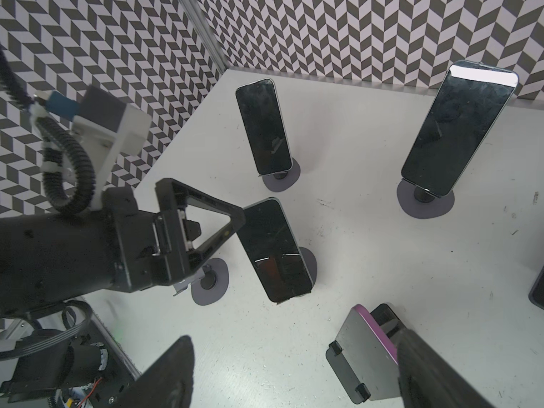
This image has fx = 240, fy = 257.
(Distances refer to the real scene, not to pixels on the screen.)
Q: Between pixel (201, 95) and pixel (99, 245), how far is it? Reply in plain English.
A: Pixel (201, 95) lies at a distance from pixel (99, 245) of about 77.7cm.
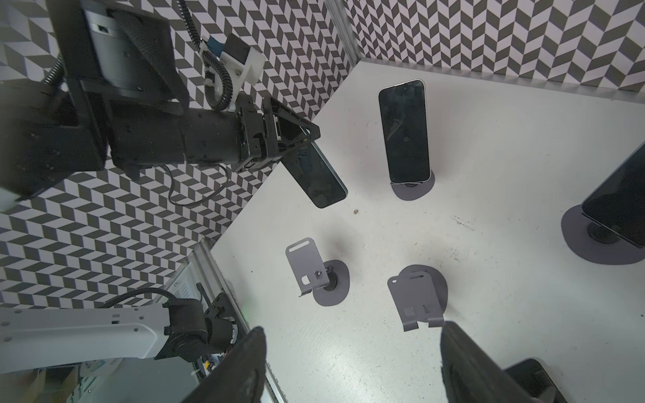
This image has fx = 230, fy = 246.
Q: Between pixel (586, 114) and pixel (258, 253), how far is it? Reply in plain English.
A: Pixel (586, 114) lies at a distance from pixel (258, 253) of about 68.9cm.
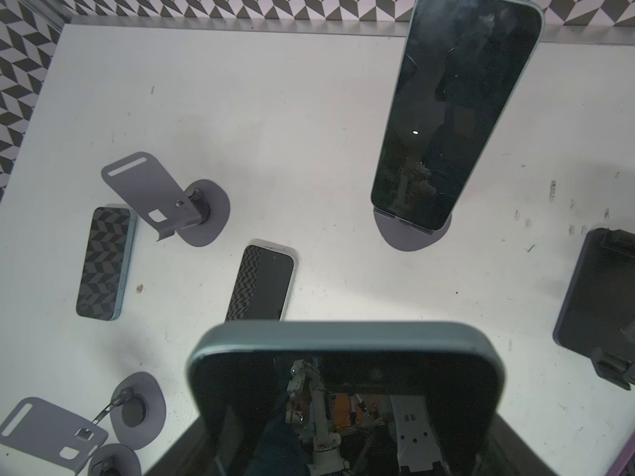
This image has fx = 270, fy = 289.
Q: Between pixel (375, 42) and pixel (402, 282), how far is it? Reply in plain English.
A: Pixel (375, 42) lies at a distance from pixel (402, 282) of about 29.6cm.
